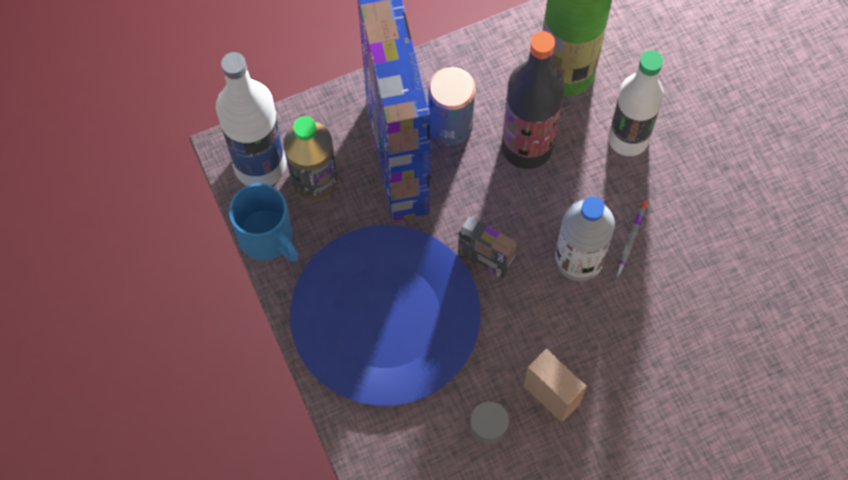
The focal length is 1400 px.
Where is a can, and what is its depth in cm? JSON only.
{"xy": [451, 106], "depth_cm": 194.4}
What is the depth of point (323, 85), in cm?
209.4
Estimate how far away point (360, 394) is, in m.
1.901
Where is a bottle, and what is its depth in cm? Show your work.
Position in the image: (310, 158)
Edges: (287, 162), (333, 153)
Apparent span = √((333 - 287)² + (162 - 153)²) = 47 px
Actual span ≈ 6.4 cm
Depth = focal length × actual span / apparent span = 1400 × 6.4 / 47 = 190.6 cm
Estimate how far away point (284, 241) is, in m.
1.915
